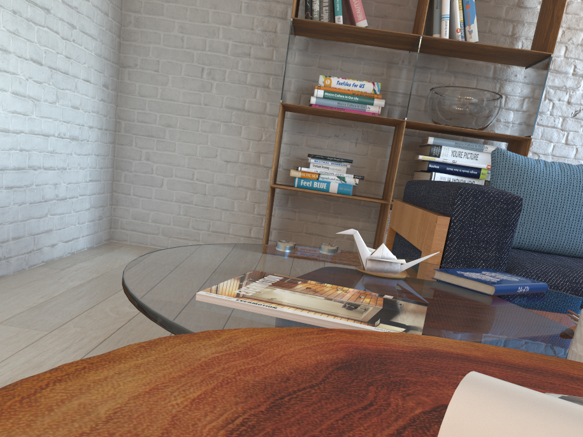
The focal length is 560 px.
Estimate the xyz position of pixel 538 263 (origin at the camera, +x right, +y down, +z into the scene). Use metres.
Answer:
(0.83, 0.15, 1.89)

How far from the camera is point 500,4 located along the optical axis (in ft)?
11.1

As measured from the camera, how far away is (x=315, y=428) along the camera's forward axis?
0.36m

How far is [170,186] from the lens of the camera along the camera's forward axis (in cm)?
355

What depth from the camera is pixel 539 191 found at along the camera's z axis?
7.59ft

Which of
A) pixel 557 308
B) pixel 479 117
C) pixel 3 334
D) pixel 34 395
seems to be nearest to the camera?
pixel 34 395

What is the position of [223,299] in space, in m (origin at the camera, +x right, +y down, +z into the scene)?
(-0.10, 0.11, 0.78)

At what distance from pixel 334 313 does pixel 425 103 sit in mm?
2867

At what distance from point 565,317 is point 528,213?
4.43ft

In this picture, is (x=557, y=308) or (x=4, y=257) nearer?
(x=557, y=308)

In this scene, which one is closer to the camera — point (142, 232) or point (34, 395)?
point (34, 395)

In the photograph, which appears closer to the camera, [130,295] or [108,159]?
[130,295]

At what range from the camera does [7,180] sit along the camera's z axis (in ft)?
7.67

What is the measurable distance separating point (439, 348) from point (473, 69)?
311 centimetres

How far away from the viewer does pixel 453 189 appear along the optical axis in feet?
5.72

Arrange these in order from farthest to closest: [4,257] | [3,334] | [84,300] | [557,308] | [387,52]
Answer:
[387,52] → [4,257] → [84,300] → [3,334] → [557,308]

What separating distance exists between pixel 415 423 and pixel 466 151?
2.92 meters

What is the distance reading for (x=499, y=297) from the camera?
117cm

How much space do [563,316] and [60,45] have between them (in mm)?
2498

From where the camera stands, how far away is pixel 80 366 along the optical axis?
0.41 metres

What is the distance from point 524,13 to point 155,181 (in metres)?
2.32

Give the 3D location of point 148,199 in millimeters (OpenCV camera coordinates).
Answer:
(-897, -117, 3567)

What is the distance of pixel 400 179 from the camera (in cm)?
349
